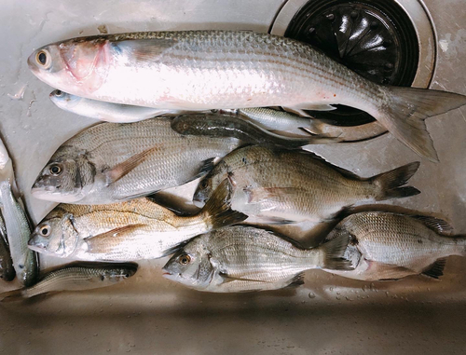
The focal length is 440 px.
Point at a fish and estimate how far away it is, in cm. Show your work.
Pixel: (297, 184)
Endpoints: (200, 181), (418, 190)
Size in pixels = sqrt((418 - 200)^2 + (190 - 181)^2) = 218 px
Actual size: about 20.5 cm
Distance = focal length * actual size / size in pixels = 440 * 20.5 / 218 = 41.4 cm
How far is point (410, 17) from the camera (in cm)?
41.7
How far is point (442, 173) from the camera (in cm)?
44.8
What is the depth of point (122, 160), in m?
0.405
